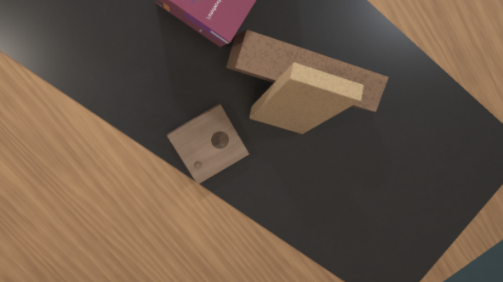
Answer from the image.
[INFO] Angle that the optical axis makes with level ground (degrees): 76°
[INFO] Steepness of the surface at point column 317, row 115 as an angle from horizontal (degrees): 68°
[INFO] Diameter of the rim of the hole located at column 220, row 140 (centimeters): 2 cm
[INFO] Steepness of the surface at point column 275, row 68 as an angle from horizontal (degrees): 0°
